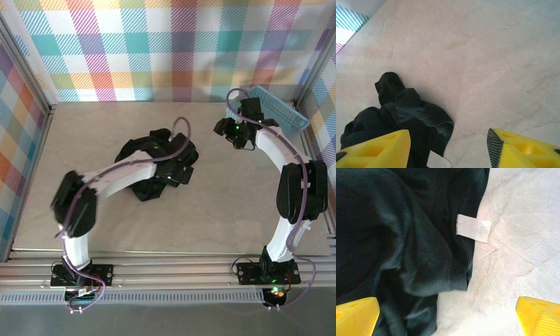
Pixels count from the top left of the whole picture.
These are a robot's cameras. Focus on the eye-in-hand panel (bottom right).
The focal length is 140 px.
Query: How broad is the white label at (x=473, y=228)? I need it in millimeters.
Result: 29
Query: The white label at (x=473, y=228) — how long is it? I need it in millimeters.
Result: 47
